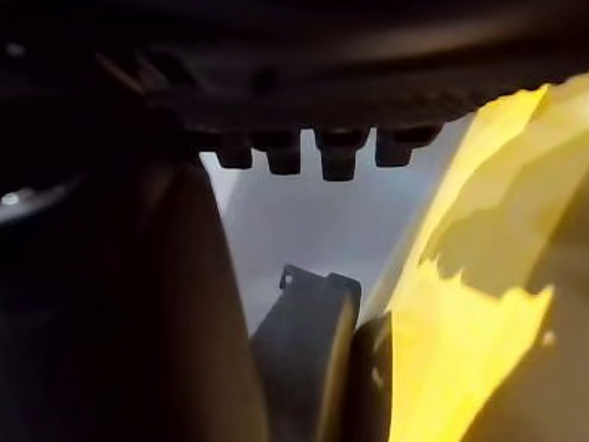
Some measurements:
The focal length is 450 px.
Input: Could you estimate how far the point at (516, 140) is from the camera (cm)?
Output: 12.7 cm
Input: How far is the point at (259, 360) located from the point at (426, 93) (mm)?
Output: 73 mm
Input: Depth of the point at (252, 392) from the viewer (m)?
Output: 0.074 m
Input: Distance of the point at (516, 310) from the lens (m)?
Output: 0.101 m
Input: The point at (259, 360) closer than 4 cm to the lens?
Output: no
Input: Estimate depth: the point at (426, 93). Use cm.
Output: 6.2 cm
